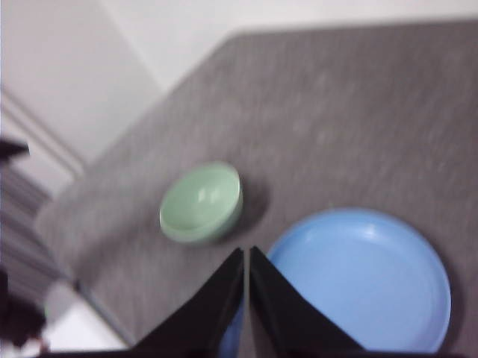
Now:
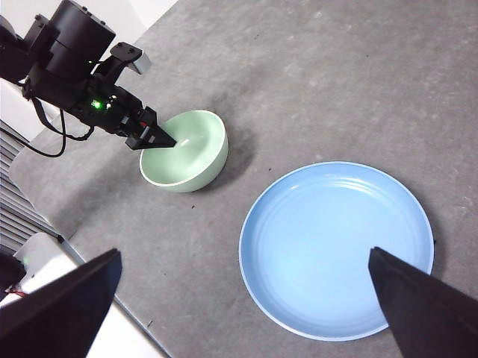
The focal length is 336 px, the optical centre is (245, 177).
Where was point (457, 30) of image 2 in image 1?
[454, 88]
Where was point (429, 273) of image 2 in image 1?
[448, 320]
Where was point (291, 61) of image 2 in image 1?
[300, 118]
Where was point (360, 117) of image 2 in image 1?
[368, 168]
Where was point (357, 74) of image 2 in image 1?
[363, 129]
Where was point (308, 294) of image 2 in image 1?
hidden
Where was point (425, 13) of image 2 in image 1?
[423, 74]
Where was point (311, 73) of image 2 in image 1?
[320, 129]
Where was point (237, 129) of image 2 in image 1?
[251, 181]
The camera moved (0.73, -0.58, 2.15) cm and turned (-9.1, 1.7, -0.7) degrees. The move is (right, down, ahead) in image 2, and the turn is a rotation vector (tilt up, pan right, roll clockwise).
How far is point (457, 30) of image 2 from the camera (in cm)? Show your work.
Same point in image 1: (454, 88)
Lens distortion: small
Without the rotation = (454, 88) rotated by (9.1, -1.7, 0.7) degrees = (453, 33)
Disparity in x = 453 - 457 = -4 px, too small to triangulate
Estimated depth ≈ 48.5 cm
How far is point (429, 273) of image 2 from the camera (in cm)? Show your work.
Same point in image 1: (448, 320)
Lens distortion: small
Without the rotation = (448, 320) rotated by (9.1, -1.7, 0.7) degrees = (423, 261)
Disparity in y = 261 - 273 = -12 px
Pixels from centre = 261 - 177 = 84 px
Depth = (focal length * move down - pixels from centre * move ahead) / disparity = (336 * (-0.58) - 84 * 2.15) / (-12) = (-194.88 - 180.6) / (-12) = -375.48 / (-12) = 31.3 cm
